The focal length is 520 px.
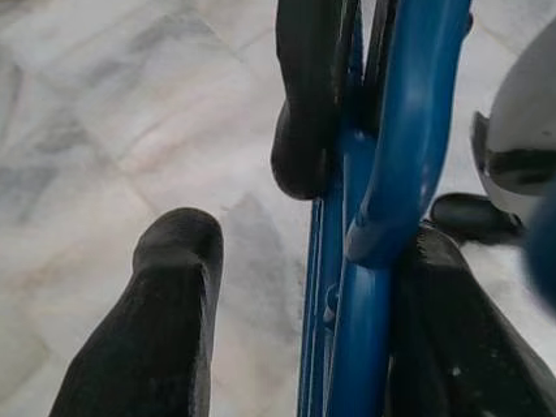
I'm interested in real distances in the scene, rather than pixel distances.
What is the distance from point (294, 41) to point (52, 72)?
2.997 ft

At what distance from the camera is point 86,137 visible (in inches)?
33.61

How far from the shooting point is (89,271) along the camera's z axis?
0.798m

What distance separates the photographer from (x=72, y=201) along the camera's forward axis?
82.9 cm

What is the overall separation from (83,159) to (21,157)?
115 millimetres

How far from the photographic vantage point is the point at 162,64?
2.855 feet

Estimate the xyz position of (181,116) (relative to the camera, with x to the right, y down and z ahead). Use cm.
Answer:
(-15.4, -14.8, 84.1)

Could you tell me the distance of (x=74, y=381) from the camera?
6.1 centimetres

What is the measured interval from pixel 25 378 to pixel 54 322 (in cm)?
9.4

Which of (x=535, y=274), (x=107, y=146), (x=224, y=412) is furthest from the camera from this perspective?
(x=107, y=146)

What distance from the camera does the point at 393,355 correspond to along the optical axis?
71 millimetres

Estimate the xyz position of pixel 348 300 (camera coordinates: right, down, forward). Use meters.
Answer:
(0.010, 0.013, 0.073)

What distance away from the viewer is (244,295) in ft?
2.492

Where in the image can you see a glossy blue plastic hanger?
[361,289]

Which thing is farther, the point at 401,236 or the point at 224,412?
the point at 224,412

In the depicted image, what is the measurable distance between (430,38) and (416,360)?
38 millimetres

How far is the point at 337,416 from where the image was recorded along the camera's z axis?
7.2 centimetres

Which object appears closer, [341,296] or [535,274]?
[341,296]
